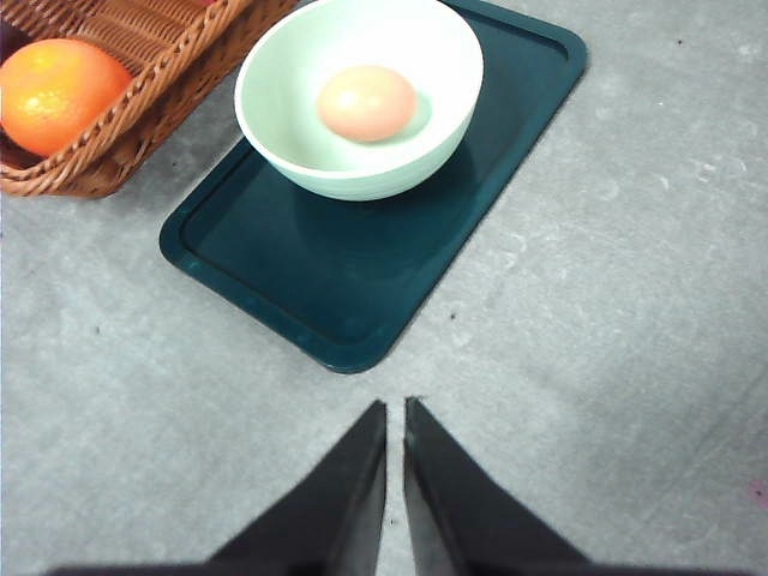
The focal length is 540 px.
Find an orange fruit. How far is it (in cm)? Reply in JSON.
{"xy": [60, 83], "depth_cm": 30.8}
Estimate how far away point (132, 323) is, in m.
0.32
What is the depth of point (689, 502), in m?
0.24
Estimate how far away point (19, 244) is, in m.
0.35
